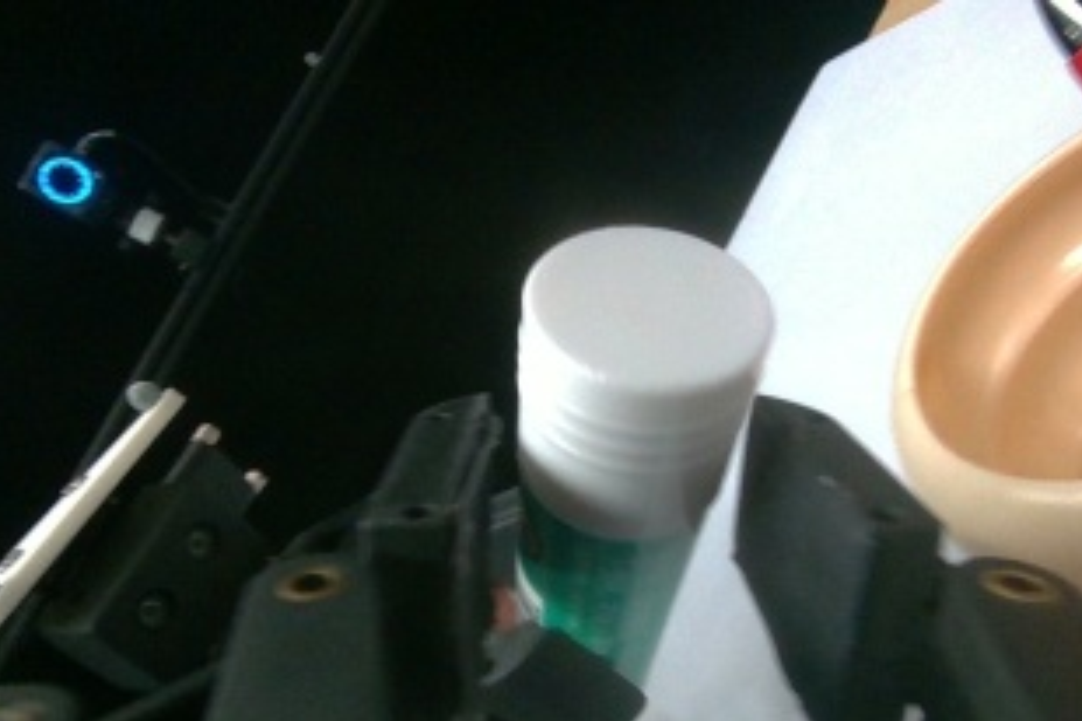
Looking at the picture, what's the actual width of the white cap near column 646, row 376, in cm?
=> 2.5 cm
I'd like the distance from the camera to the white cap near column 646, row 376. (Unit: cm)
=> 7.2 cm
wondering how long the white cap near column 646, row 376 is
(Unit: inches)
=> 1.4 in
